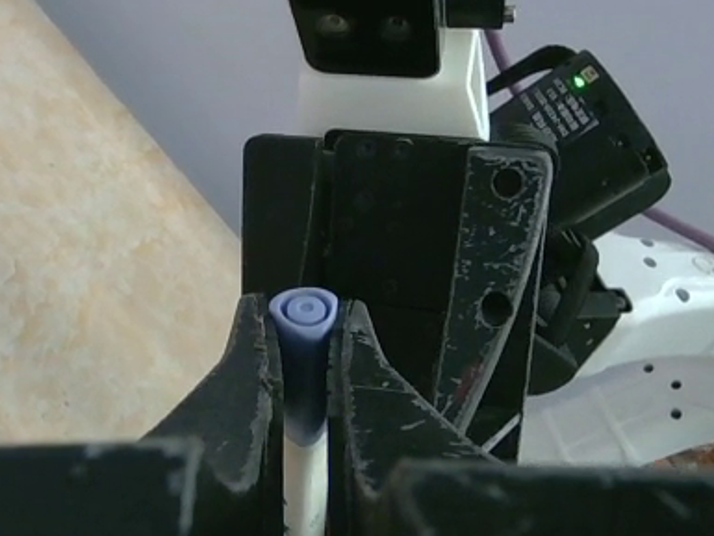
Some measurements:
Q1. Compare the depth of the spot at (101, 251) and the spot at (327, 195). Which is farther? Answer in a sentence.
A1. Comparing how far the spot at (101, 251) and the spot at (327, 195) are from the camera, the farther is the spot at (101, 251).

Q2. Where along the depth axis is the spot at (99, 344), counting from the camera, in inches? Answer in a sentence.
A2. The camera's distance to the spot at (99, 344) comes out to 20.7 inches.

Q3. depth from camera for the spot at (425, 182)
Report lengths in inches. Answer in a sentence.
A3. From the lens, the spot at (425, 182) is about 7.9 inches away.

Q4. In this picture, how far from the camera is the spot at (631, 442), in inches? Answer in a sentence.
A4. From the viewpoint of this photo, the spot at (631, 442) is 19.6 inches away.

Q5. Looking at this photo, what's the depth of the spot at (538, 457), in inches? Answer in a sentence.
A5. From the viewpoint of this photo, the spot at (538, 457) is 20.4 inches away.

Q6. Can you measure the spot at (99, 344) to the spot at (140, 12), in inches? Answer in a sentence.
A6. From the spot at (99, 344) to the spot at (140, 12) it is 15.8 inches.

